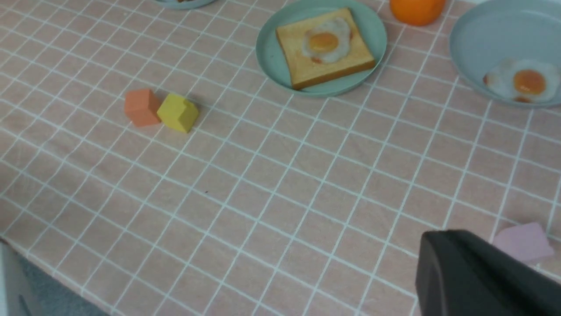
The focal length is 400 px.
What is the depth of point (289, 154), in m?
0.508
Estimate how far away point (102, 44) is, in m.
0.651
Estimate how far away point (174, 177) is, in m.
0.514
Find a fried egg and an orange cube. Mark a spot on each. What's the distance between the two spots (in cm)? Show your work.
Fried egg: at (326, 44), depth ≈ 54.6 cm
Orange cube: at (143, 103), depth ≈ 51.8 cm
Offset in the image plane ≈ 25.5 cm
Depth offset = 54.6 - 51.8 = 2.8 cm
Total distance = sqrt(offset in the image plane^2 + depth offset^2) = sqrt(25.5^2 + 2.8^2) = 25.7 cm
